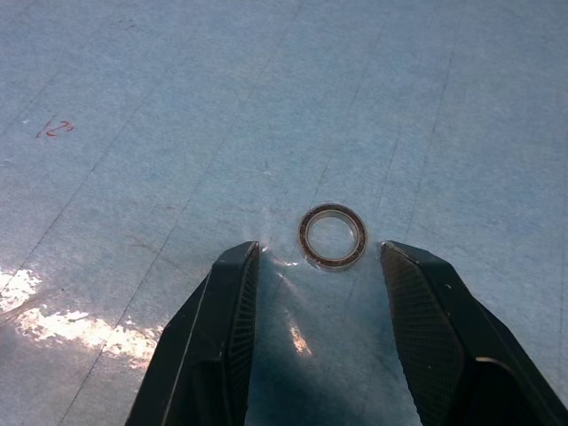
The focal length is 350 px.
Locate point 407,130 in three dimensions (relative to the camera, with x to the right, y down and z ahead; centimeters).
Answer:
(4.9, -3.2, 13.3)

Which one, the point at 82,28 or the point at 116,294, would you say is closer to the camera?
the point at 116,294

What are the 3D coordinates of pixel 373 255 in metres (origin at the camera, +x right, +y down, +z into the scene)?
(0.030, 0.013, 0.110)

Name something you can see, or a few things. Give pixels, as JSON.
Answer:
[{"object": "tiny thin dark ring", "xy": [332, 237]}]

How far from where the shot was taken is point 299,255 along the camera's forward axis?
0.109 metres

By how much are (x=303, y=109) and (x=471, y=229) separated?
74mm

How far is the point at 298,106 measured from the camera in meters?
0.137

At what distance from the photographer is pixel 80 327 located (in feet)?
0.324

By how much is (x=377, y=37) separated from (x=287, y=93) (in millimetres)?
55

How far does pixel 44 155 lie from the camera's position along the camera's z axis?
0.124 meters

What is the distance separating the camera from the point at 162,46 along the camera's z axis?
15.0 centimetres

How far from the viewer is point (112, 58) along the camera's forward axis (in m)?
0.146

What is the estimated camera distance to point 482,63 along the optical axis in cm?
15.2

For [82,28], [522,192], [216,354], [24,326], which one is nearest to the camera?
[216,354]

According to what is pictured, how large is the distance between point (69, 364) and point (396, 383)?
0.088 m

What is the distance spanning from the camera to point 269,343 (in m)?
0.097

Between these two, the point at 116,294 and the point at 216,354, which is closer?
the point at 216,354

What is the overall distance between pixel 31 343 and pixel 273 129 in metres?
0.102
